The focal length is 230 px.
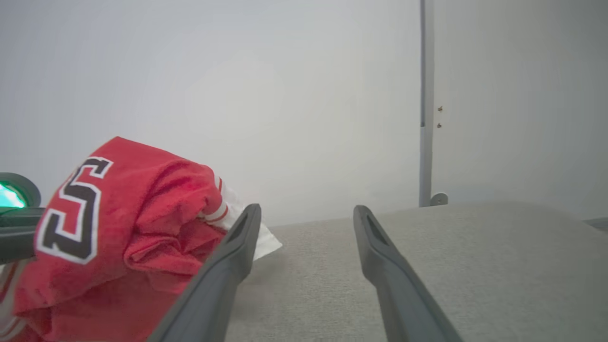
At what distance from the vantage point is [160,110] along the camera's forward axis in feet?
1.573

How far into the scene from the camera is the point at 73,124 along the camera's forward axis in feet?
1.605

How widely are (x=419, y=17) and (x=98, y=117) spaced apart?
669 mm

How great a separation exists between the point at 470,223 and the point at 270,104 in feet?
1.275

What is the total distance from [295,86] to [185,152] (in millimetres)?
275

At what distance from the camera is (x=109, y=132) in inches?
19.49

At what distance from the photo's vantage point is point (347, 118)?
0.482 meters

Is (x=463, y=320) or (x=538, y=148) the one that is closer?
(x=463, y=320)

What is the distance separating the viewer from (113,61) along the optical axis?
0.448 metres

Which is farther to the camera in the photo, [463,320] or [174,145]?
[174,145]

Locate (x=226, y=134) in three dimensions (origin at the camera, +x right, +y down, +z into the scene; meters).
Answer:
(-0.159, -0.074, 0.495)

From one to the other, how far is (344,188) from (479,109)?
35.5cm

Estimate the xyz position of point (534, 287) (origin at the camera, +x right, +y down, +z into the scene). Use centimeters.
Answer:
(21.2, 10.7, 20.5)

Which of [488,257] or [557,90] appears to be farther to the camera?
[557,90]

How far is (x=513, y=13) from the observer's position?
458 mm

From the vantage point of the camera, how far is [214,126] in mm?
490

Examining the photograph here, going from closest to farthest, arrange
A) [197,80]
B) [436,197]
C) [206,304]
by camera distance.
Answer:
1. [206,304]
2. [197,80]
3. [436,197]

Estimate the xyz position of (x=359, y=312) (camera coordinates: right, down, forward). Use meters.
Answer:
(0.054, 0.135, 0.220)

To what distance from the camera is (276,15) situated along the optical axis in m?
0.424

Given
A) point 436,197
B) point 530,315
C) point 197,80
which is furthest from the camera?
point 436,197

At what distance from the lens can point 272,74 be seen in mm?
457

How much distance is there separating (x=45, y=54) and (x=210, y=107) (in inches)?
13.59

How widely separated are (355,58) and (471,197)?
1.504 ft
